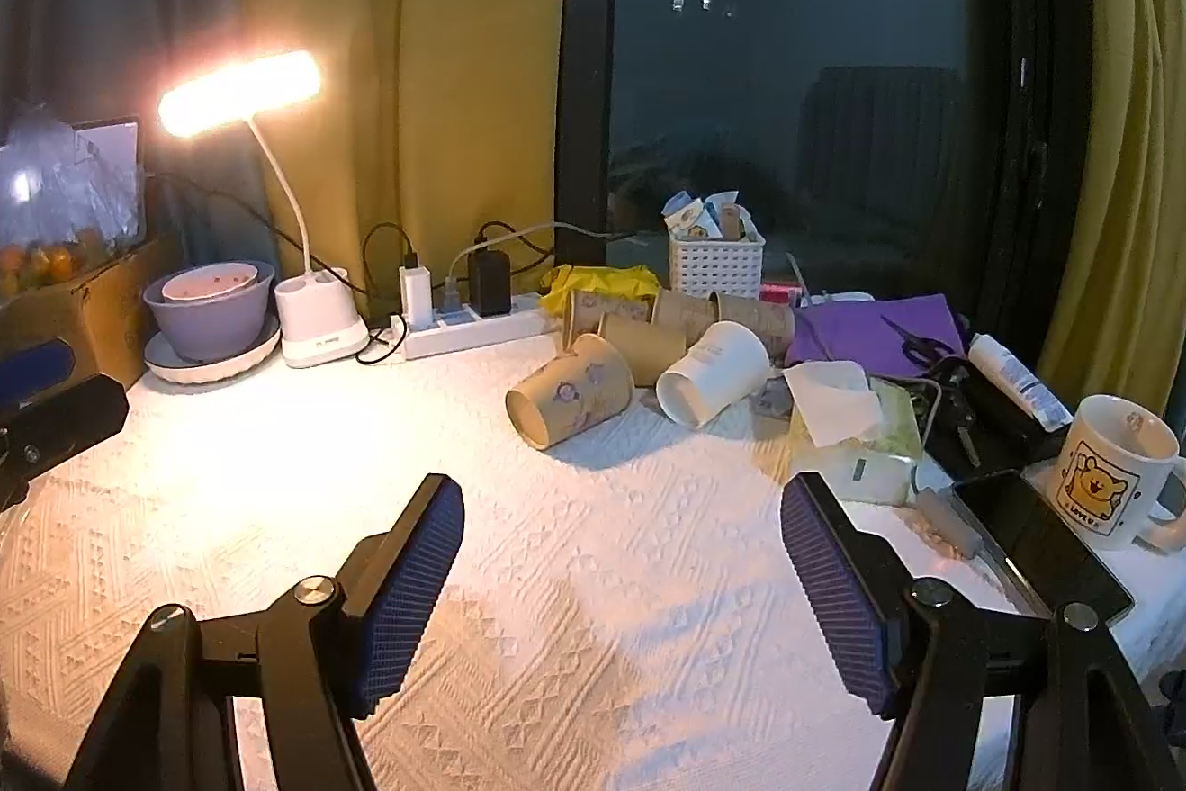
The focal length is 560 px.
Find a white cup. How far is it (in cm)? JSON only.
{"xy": [714, 371], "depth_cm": 43.6}
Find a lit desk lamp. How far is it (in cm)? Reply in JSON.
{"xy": [239, 95], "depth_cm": 35.8}
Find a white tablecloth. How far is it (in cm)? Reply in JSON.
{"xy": [630, 607], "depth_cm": 27.8}
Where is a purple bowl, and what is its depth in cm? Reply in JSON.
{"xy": [208, 310], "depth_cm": 44.0}
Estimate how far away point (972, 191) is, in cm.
93.1
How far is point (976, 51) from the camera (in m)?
0.85
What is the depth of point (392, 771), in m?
0.17
